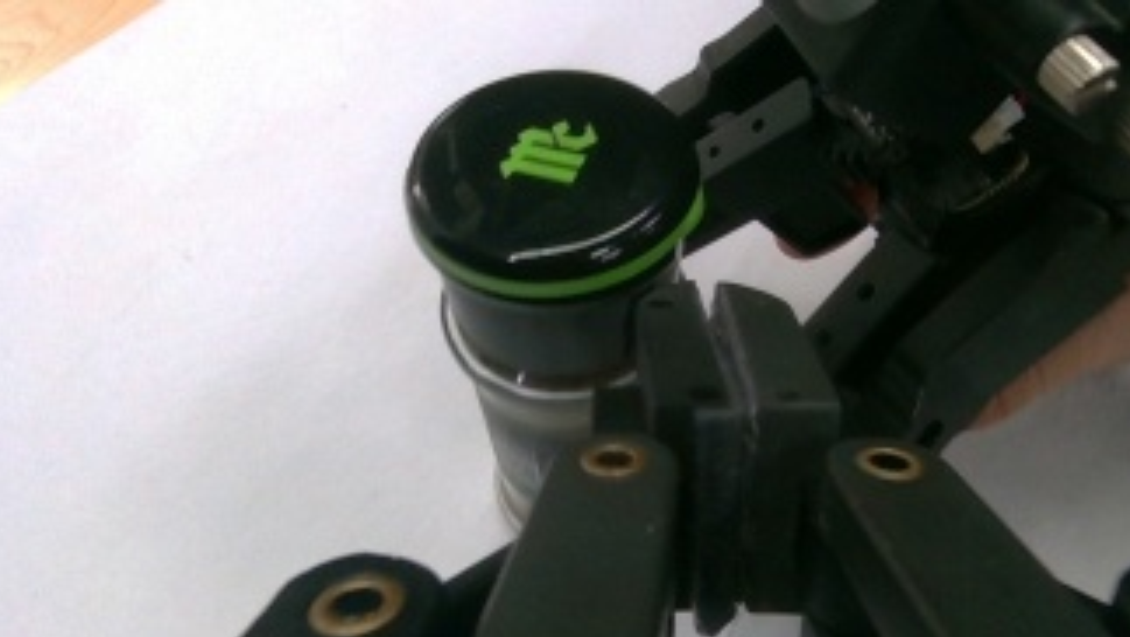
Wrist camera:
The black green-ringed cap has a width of 0.040 m.
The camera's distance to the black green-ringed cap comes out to 0.104 m.
